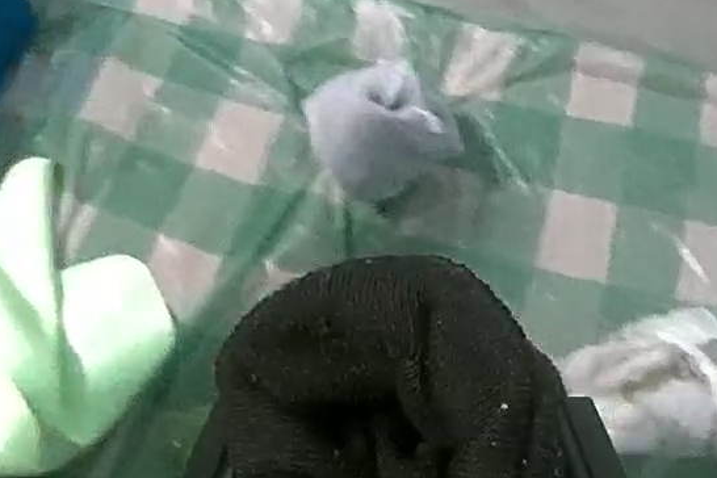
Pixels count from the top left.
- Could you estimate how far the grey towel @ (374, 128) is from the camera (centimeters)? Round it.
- 29 cm
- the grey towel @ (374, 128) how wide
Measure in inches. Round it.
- 2 in
